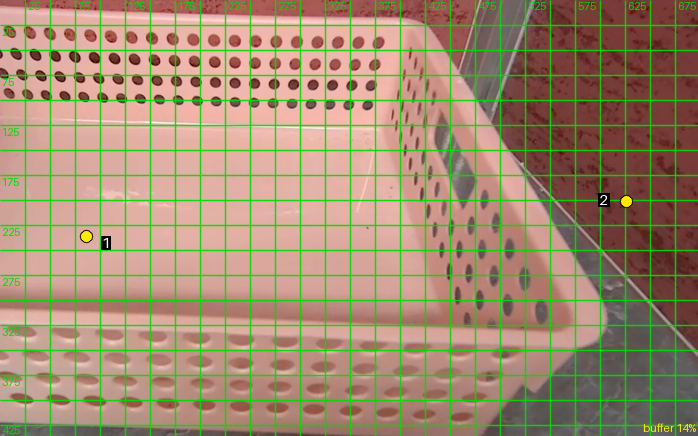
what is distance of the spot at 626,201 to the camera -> Roughly 38.1 cm.
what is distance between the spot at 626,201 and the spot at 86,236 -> Roughly 36.9 cm.
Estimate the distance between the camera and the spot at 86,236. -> Roughly 26.1 cm.
